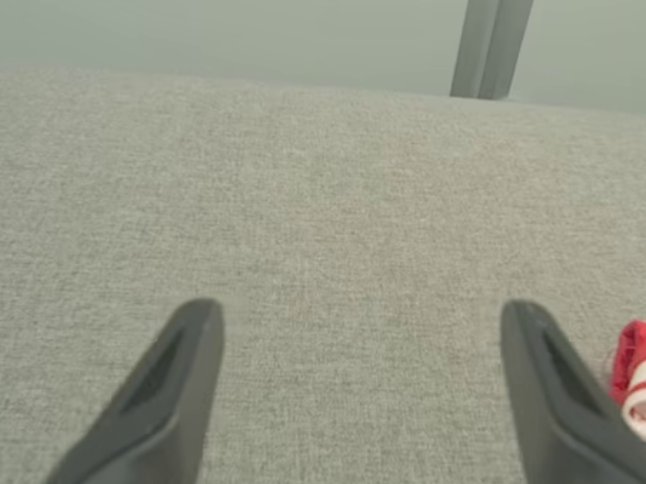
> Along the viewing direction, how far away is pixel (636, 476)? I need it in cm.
about 7.6 cm
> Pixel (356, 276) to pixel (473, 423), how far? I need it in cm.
about 7.3 cm
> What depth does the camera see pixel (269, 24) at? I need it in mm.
about 701 mm
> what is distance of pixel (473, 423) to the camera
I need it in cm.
about 20.3 cm
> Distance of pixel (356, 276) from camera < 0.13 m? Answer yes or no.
no
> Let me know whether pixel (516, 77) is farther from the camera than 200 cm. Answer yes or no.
no
